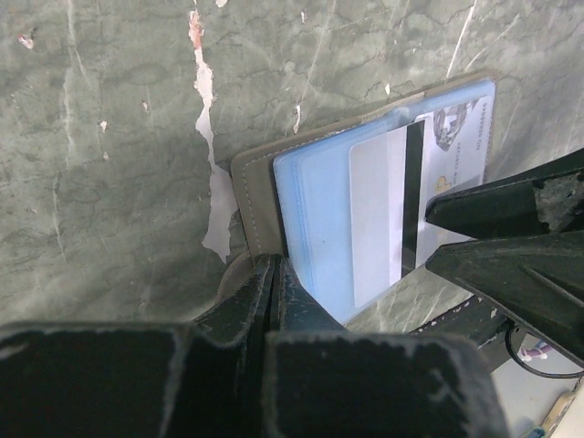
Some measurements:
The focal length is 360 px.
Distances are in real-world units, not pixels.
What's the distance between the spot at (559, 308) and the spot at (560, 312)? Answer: Straight-line distance, the spot at (559, 308) to the spot at (560, 312): 0.2 centimeters.
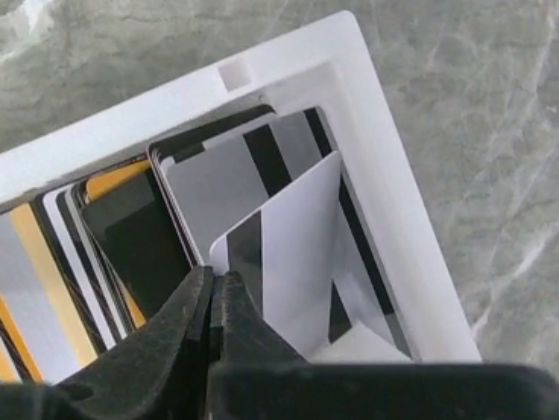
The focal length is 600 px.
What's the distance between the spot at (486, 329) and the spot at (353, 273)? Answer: Straight-line distance, the spot at (486, 329) to the spot at (353, 273): 9.1 centimeters.
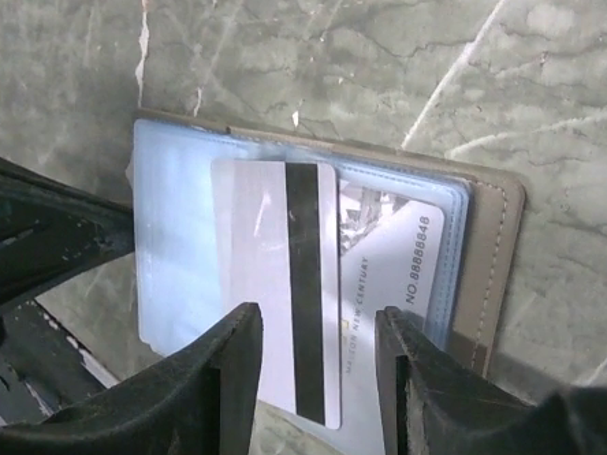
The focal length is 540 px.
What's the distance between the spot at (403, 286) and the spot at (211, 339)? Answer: Straight-line distance, the spot at (403, 286) to the spot at (211, 339): 5.6 centimeters.
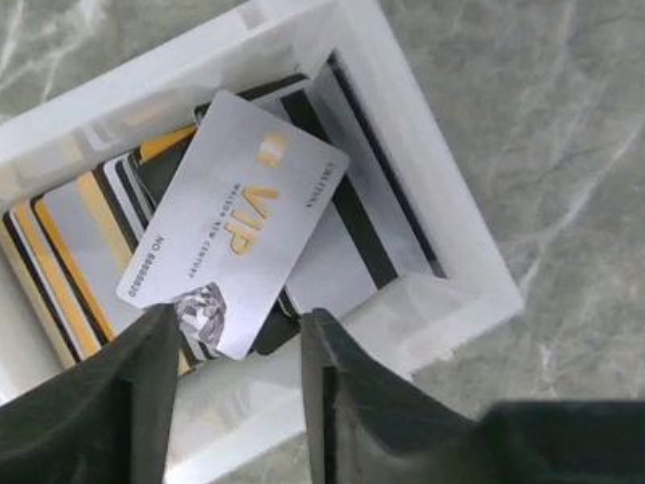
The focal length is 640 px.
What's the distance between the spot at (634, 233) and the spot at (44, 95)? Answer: Straight-line distance, the spot at (634, 233) to the spot at (44, 95): 26.0 centimeters.
